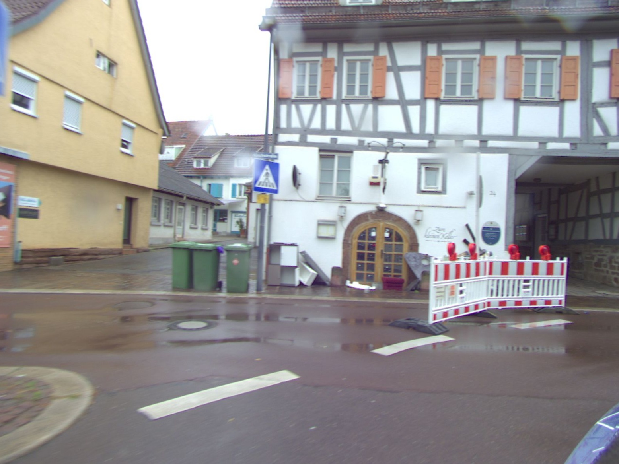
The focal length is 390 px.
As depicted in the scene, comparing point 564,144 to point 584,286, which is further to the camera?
point 584,286

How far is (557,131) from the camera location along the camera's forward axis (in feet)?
35.1

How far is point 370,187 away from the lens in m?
11.1

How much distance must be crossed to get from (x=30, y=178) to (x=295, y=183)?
853 centimetres

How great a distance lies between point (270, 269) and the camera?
10.2 meters

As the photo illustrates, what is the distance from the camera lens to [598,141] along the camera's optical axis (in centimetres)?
1068

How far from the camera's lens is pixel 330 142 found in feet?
37.0

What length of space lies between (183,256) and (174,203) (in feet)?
51.1

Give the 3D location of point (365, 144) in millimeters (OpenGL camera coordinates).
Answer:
(1581, 2389, -11198)

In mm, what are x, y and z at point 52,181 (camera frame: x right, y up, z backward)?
(-8652, 1628, -12902)

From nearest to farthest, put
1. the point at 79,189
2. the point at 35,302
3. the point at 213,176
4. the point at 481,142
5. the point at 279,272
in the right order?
the point at 35,302, the point at 279,272, the point at 481,142, the point at 79,189, the point at 213,176

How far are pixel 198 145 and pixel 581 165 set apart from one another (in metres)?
38.7

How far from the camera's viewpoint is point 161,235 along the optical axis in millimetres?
22307

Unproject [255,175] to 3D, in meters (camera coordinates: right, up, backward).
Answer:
(-1.25, 1.25, -8.94)

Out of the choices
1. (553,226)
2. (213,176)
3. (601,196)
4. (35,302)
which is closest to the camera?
(35,302)

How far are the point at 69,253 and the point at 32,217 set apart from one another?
1930mm

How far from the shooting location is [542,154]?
10.8 m

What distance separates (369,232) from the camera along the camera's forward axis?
11135 millimetres

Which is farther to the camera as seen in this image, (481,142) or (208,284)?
(481,142)

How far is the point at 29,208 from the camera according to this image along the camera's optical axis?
12102 millimetres

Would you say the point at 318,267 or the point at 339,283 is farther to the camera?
the point at 318,267

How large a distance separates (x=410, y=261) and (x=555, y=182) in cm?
772

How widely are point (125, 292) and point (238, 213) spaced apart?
30.4 meters
